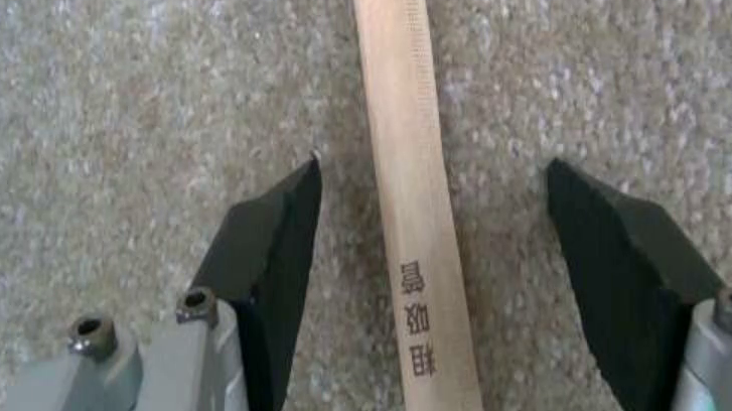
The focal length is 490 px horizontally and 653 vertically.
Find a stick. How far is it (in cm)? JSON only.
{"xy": [410, 170], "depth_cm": 12.6}
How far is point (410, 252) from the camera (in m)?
0.12
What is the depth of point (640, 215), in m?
0.10
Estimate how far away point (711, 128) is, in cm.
11.9
